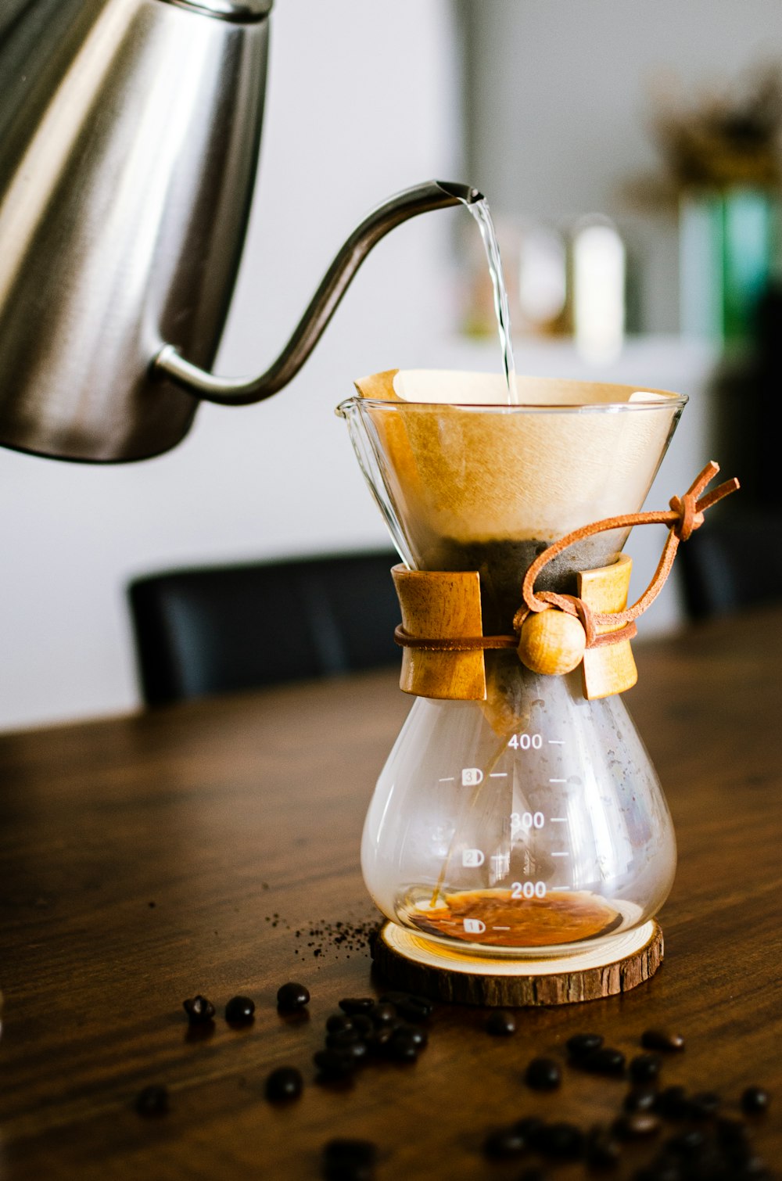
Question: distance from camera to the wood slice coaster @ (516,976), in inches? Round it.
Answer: The wood slice coaster @ (516,976) sits about 28in away.

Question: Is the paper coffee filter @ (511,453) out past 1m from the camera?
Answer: No

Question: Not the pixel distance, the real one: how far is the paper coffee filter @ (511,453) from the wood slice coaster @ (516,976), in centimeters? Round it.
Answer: Around 18cm, point to point.

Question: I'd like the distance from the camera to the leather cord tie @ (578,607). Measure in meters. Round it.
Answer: About 0.72m from the camera.

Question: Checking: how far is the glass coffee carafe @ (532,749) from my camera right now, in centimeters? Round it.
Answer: About 72cm.

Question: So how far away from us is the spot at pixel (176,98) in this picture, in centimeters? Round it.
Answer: That's 78cm.

